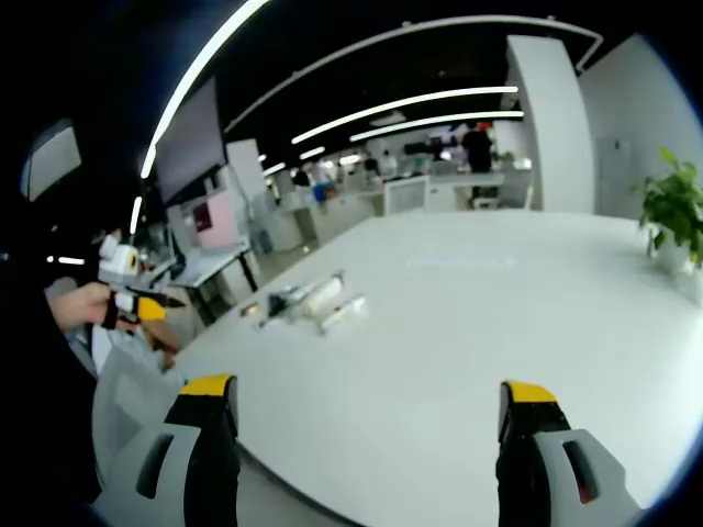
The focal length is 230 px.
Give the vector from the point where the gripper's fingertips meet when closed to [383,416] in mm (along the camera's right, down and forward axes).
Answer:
(12, 123, 126)

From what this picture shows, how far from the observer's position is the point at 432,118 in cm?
437.9

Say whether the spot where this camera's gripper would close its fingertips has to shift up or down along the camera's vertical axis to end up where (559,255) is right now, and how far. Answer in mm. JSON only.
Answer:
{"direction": "up", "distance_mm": 109}

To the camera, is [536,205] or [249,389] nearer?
[249,389]

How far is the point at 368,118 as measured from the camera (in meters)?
4.65

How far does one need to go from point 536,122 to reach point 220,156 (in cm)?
285.8

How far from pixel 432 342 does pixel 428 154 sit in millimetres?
5283

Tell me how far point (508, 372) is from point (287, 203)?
3.86 meters

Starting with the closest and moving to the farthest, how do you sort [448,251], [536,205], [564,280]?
[564,280]
[448,251]
[536,205]

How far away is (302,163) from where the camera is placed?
5.27 m

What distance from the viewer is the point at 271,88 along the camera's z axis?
2.50 m

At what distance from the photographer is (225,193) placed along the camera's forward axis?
0.70 meters

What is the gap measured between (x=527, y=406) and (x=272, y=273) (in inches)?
132.73

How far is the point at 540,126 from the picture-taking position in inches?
63.33

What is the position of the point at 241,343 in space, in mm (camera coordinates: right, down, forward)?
(-287, 158, 468)

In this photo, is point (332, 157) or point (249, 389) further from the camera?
point (332, 157)

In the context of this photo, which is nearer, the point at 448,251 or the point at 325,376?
the point at 325,376

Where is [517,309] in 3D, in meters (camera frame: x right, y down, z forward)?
(0.281, 0.064, 0.362)

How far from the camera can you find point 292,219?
3945mm

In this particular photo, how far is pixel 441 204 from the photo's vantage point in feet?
7.65

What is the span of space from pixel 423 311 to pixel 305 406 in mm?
274

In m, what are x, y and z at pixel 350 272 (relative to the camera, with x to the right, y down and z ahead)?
(-0.043, -0.005, 0.685)

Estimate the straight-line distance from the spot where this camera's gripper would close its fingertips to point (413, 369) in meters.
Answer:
0.21

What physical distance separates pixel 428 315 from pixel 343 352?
0.562ft

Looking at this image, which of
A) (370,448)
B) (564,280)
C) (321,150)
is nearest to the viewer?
(370,448)

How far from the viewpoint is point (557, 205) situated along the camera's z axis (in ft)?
6.35

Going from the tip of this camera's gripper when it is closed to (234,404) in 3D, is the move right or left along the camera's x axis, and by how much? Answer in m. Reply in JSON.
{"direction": "left", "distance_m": 0.072}
